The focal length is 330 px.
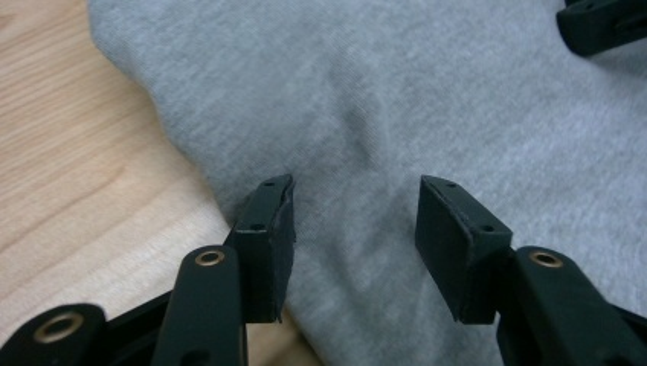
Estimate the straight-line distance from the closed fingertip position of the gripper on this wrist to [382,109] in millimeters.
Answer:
38

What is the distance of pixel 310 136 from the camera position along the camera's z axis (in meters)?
0.102

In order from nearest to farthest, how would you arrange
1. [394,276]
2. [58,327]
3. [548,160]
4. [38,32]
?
[58,327] < [394,276] < [548,160] < [38,32]

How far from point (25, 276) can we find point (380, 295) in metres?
0.105

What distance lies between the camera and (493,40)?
144 millimetres

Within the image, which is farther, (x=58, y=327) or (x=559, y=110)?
(x=559, y=110)

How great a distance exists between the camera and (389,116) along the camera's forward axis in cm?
11.4

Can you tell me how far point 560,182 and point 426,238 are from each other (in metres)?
0.062

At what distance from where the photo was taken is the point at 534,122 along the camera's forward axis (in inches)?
4.98

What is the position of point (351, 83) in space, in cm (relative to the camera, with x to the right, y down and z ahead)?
(1.1, -3.8, 12.4)

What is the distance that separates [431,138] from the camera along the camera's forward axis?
4.46 inches

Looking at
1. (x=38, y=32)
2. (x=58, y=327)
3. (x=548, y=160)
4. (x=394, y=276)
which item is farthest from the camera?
(x=38, y=32)

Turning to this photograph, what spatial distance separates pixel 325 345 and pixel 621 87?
171 mm

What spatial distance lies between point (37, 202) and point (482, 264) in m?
0.134

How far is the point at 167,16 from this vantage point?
10.1cm

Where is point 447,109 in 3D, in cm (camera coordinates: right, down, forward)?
(4.5, -2.7, 11.9)

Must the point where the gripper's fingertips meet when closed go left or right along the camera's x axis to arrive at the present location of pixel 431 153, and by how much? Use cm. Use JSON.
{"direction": "right", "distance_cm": 2.6}

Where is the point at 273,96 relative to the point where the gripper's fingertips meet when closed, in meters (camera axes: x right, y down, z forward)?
(-0.027, -0.038, 0.005)

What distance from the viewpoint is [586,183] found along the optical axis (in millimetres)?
116

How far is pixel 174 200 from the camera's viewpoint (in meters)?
0.113

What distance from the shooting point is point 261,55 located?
0.121 m

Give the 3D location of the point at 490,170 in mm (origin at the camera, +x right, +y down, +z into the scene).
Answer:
(57, -5, 112)

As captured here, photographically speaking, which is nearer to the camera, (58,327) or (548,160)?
(58,327)

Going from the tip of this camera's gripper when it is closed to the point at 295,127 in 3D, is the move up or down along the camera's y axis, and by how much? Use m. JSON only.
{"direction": "up", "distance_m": 0.025}

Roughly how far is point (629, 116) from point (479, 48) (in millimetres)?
70

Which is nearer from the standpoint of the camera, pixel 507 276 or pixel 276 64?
pixel 507 276

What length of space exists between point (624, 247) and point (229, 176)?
0.125 meters
